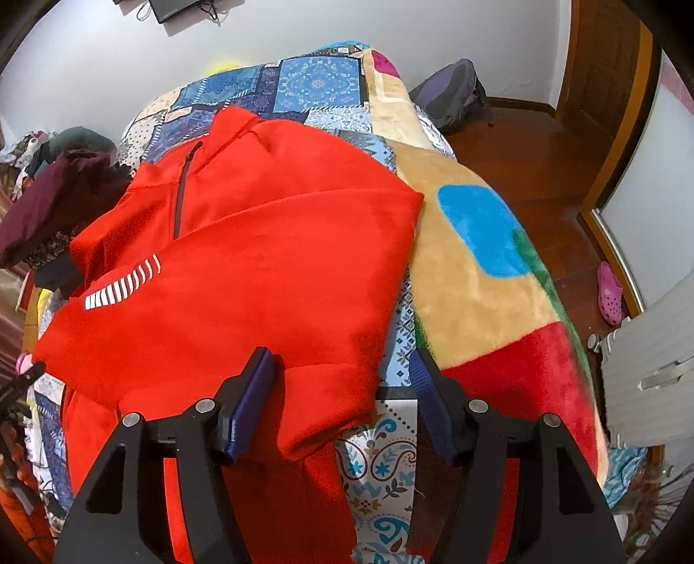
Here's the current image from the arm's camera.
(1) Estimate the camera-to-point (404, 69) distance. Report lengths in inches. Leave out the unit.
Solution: 39.2
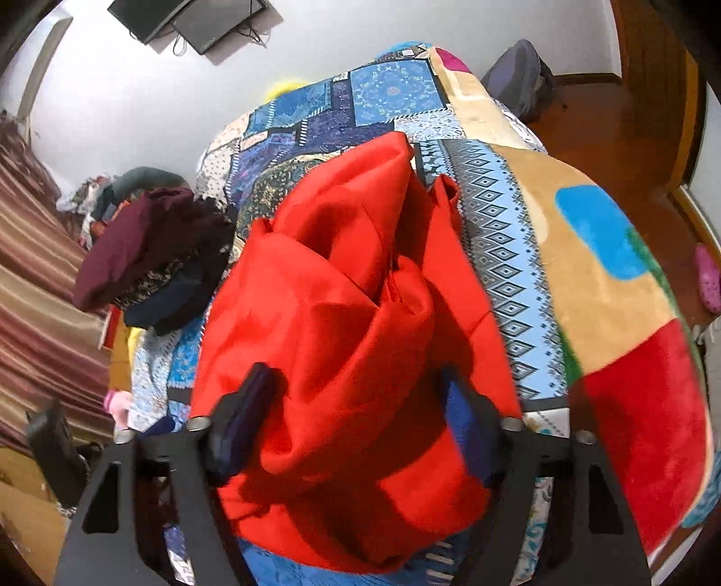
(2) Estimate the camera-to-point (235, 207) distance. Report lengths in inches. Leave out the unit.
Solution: 20.2
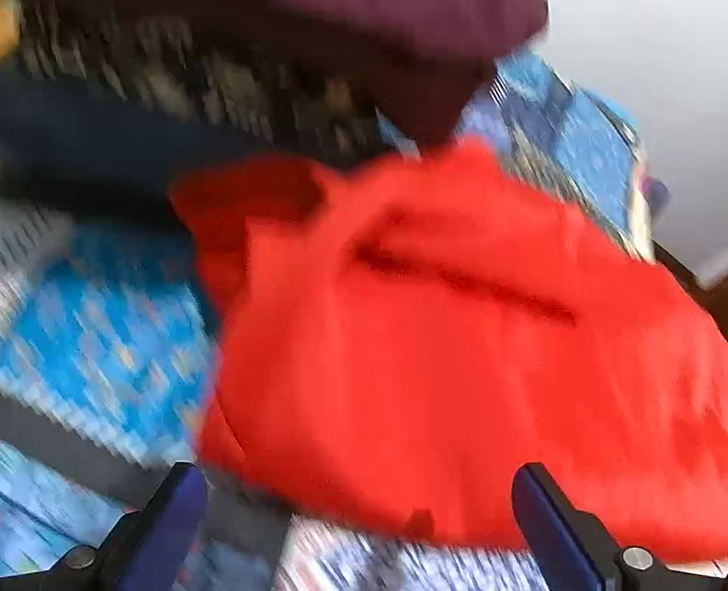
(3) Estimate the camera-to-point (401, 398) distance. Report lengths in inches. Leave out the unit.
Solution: 6.7
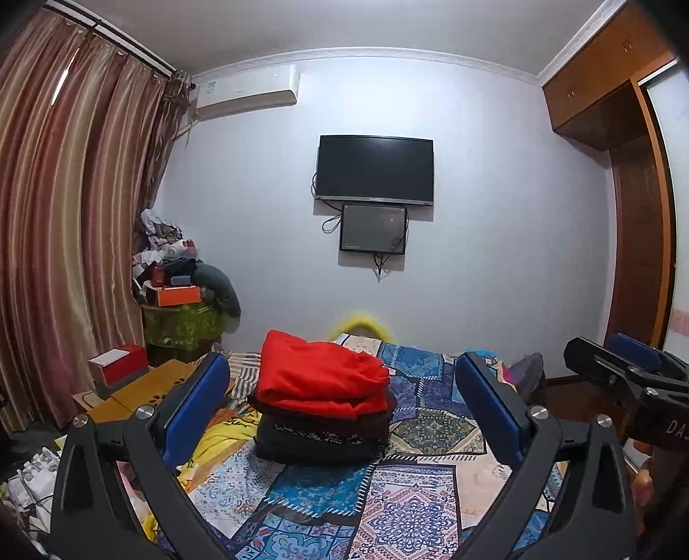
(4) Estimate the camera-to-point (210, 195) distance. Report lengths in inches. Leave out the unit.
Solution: 65.0
